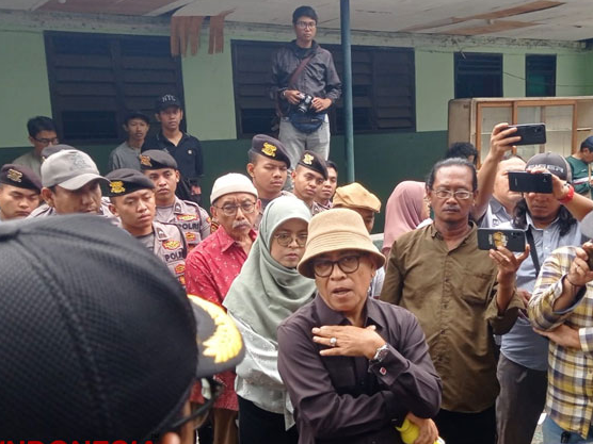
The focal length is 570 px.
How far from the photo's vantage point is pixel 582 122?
10381 millimetres

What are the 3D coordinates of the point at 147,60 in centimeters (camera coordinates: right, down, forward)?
(-175, -191, 667)

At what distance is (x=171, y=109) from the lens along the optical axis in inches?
224

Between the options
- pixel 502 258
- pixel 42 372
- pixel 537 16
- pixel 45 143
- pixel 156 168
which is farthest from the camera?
pixel 537 16

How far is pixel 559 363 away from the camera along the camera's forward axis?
235cm

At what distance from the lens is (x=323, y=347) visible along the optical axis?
2077 mm

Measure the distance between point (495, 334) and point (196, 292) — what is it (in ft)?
4.81

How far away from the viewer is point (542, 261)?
9.53ft

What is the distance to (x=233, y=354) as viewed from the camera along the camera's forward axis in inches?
37.2

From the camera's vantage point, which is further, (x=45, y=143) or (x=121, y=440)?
(x=45, y=143)

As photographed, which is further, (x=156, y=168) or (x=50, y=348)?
(x=156, y=168)

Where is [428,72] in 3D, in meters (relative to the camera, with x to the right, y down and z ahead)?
(2.05, -2.34, 9.16)

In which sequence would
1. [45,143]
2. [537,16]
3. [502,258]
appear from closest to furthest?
[502,258] → [45,143] → [537,16]

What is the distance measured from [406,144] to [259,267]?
6.68 metres

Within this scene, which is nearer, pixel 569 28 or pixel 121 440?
pixel 121 440

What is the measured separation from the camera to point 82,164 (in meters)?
3.19

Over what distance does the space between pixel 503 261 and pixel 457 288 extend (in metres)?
0.31

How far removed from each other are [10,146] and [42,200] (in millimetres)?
2521

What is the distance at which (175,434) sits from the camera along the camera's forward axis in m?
0.77

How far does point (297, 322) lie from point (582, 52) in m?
10.9

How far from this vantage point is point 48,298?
67 cm

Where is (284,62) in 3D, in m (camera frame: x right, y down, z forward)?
(-0.13, -1.65, 5.94)

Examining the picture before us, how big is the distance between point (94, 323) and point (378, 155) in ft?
27.0
